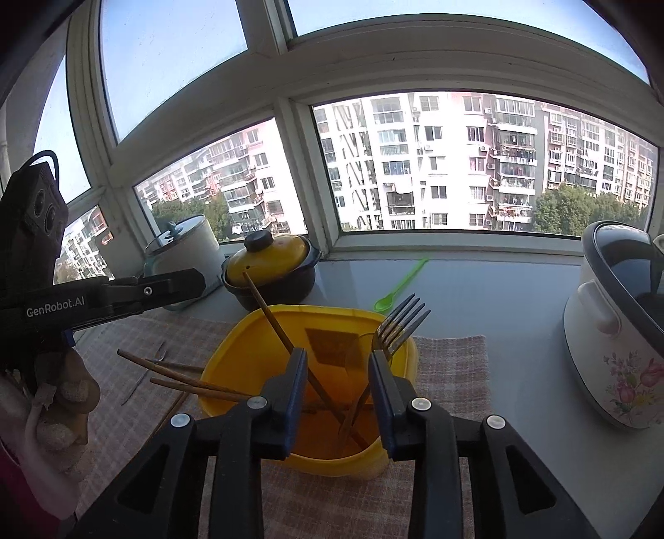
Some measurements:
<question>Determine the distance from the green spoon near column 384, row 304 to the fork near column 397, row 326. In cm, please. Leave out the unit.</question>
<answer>22.9</answer>
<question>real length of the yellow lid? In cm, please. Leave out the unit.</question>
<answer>14.3</answer>
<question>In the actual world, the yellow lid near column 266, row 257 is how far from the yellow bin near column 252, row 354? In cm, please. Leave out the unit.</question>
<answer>21.1</answer>
